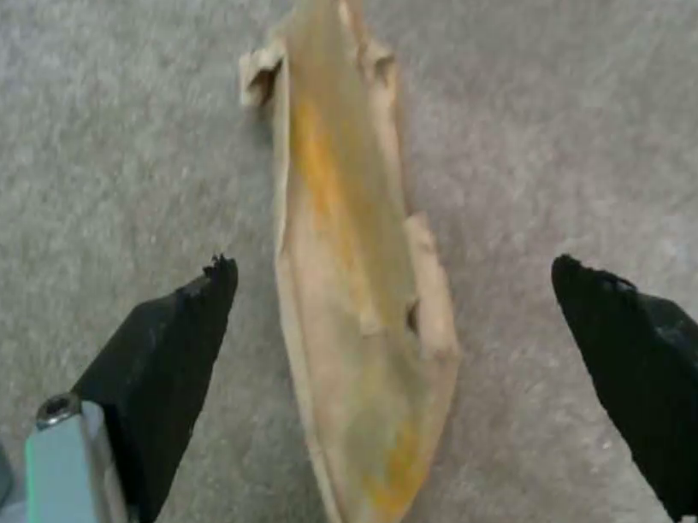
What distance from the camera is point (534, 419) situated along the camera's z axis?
216 millimetres

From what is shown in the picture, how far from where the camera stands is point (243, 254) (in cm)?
21.5

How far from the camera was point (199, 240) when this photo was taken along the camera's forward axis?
0.701ft

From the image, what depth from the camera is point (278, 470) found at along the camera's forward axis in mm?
196

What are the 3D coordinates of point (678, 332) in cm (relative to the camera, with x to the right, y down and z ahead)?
(7.0, 1.1, 8.5)

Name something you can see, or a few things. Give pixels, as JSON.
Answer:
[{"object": "brown paper wrapper", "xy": [358, 296]}]

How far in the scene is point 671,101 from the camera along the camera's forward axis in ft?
0.884

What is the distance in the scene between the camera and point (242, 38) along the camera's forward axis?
0.240 metres

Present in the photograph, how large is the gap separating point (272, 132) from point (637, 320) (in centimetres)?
18.6

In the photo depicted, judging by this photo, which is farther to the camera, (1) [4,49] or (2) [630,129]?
(2) [630,129]

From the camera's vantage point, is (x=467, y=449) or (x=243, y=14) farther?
(x=243, y=14)

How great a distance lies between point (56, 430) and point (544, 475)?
0.214m

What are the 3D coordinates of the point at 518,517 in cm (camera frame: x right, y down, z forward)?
(8.6, 9.7, 20.4)

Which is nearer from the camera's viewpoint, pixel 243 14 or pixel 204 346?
pixel 204 346

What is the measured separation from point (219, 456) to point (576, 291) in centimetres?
16.0

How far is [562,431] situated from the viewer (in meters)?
0.216

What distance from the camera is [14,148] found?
0.212 meters

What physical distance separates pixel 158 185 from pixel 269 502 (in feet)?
0.428
